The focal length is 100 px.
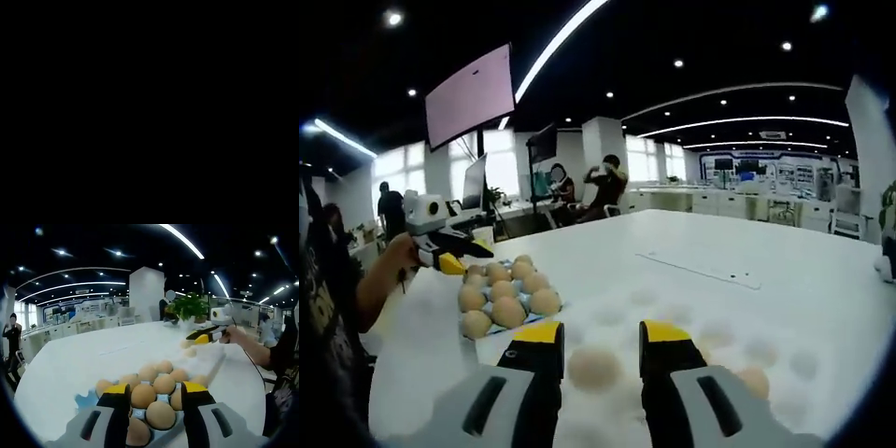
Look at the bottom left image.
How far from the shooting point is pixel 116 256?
235.9cm

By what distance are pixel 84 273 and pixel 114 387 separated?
473.5 cm

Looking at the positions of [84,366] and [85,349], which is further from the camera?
[85,349]

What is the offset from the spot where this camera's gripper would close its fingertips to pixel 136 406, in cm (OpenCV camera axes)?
(-2.4, 5.3, -0.2)

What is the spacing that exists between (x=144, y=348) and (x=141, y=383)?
0.966 feet

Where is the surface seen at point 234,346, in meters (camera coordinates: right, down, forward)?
(0.462, 0.052, 0.421)

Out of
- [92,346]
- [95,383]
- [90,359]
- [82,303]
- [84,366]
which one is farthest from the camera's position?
[82,303]

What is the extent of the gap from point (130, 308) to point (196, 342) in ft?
9.453

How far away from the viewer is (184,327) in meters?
0.871

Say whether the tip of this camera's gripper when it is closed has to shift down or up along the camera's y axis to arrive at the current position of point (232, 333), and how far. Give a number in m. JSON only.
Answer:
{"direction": "up", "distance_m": 0.066}

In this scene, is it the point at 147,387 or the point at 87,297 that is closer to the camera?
the point at 147,387

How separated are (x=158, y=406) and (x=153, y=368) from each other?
0.108 meters

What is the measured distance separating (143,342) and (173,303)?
1.784ft

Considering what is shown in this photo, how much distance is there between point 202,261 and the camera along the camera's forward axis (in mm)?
2469

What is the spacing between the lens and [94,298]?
422.9 cm

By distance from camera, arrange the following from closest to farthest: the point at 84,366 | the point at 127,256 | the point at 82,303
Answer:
1. the point at 84,366
2. the point at 127,256
3. the point at 82,303

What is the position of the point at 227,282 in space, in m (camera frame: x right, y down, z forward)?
(3.563, -2.691, 3.204)

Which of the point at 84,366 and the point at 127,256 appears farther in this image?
the point at 127,256

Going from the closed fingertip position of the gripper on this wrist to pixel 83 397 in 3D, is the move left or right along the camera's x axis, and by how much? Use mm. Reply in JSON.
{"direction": "left", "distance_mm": 132}

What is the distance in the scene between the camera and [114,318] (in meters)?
2.663

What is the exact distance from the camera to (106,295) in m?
4.481

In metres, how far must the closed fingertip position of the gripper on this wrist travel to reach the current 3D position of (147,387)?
0.038

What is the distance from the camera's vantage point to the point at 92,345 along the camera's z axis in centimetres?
47.5

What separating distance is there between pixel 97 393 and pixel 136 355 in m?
0.249

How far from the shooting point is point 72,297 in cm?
352.4

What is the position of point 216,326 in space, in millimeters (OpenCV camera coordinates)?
(226, -39, 299)

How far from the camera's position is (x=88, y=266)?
2.315 m
